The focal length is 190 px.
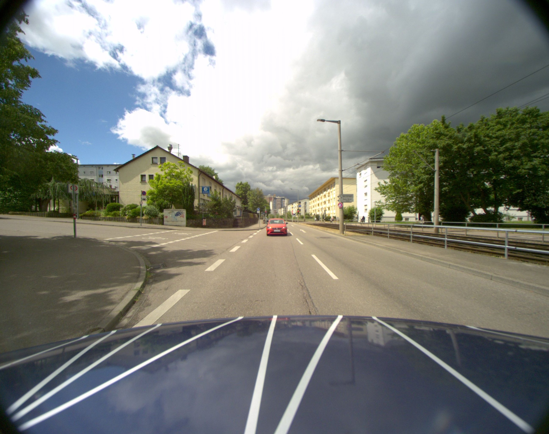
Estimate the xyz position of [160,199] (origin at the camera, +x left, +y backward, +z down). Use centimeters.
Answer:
(1232, -2061, -207)

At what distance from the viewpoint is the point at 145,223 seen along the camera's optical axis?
752 inches

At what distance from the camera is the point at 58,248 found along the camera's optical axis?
7755 millimetres

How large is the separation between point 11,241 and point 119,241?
3.59 meters

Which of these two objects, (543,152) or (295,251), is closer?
(295,251)

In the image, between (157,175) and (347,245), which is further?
(157,175)

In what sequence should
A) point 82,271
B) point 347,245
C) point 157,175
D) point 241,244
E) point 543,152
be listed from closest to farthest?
point 82,271 < point 347,245 < point 241,244 < point 543,152 < point 157,175

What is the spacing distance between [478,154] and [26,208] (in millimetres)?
43085

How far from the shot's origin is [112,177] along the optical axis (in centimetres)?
6864

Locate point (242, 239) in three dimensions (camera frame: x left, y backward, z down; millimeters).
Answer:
(2478, -14310, 1507)

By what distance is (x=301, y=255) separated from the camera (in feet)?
27.2

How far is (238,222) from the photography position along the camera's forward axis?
29527mm

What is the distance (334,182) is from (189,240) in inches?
2355

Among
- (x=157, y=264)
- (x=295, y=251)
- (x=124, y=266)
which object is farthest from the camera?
(x=295, y=251)

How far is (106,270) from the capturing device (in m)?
5.66

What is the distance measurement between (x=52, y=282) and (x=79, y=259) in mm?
2418

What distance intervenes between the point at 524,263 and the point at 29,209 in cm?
3616

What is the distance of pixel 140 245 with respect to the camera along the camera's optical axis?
9972mm

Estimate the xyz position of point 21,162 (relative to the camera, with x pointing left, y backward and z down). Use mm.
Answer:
(7913, -6011, -1764)

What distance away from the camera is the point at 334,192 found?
65.9 metres

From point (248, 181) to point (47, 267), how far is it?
69512 millimetres

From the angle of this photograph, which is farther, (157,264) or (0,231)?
(0,231)

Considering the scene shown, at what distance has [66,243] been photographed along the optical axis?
8719 millimetres
